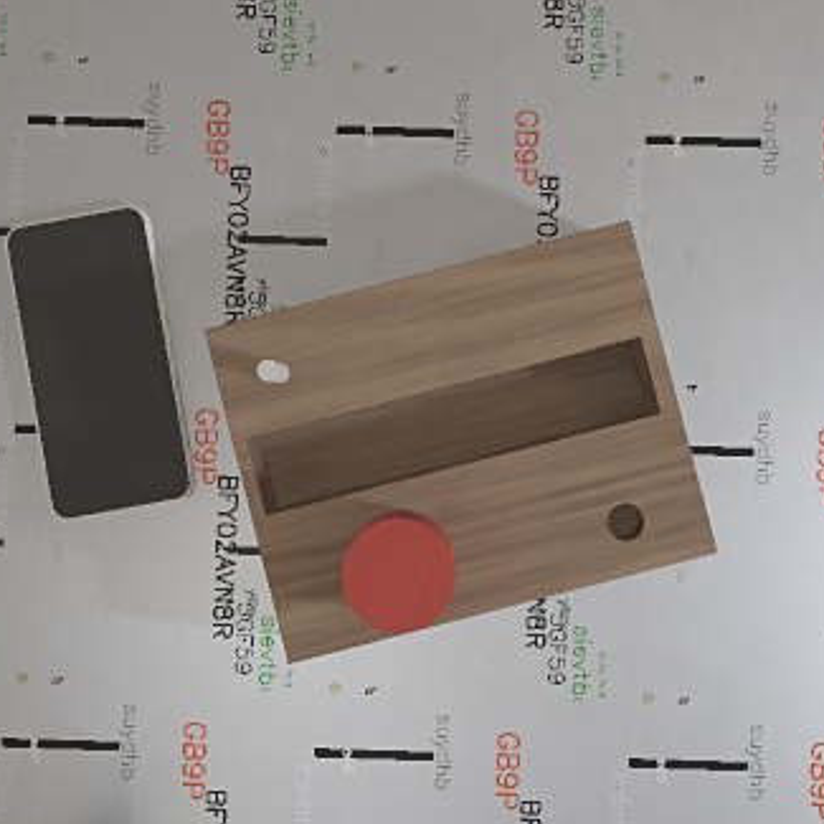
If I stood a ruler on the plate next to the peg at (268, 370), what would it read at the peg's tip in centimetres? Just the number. 3.2
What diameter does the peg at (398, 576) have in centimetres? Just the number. 4.9
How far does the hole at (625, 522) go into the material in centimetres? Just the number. 1.7
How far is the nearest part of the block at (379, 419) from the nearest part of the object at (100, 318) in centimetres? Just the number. 2.8
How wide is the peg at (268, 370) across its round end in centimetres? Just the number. 1.0
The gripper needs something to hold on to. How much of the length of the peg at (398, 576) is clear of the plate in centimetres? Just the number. 3.8
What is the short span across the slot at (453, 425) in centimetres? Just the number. 3.7
